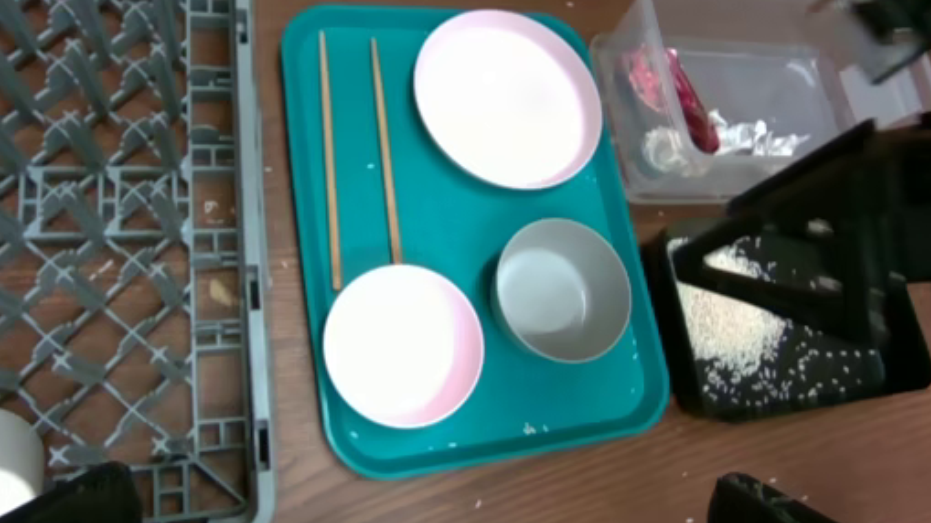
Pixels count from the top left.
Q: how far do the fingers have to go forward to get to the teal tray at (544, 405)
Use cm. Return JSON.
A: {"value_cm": 33.6}
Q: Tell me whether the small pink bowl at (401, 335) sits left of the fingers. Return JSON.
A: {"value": true}
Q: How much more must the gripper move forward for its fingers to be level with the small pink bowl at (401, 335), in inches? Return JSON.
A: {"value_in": 13.0}
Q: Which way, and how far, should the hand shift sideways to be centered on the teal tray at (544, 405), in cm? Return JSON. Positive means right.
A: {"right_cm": 9.9}
